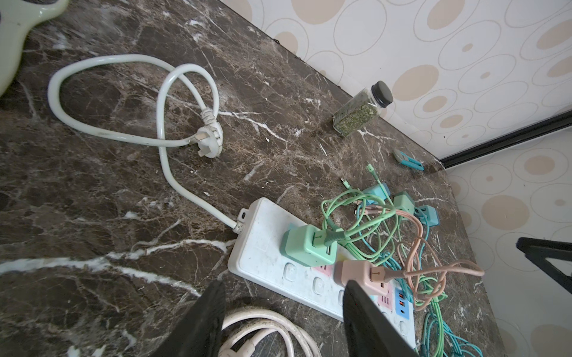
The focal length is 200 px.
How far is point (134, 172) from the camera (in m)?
0.192
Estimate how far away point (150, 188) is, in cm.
19.6
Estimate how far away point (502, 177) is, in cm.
66.4
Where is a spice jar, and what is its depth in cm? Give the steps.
Location: (362, 109)
Edges: (353, 97), (371, 120)
Span in the image = √((371 − 353)² + (120 − 97)²) = 29 px
Actual span ≈ 5.2 cm
Depth = focal length × actual span ÷ span in the image = 200 × 5.2 ÷ 29 = 35.9 cm
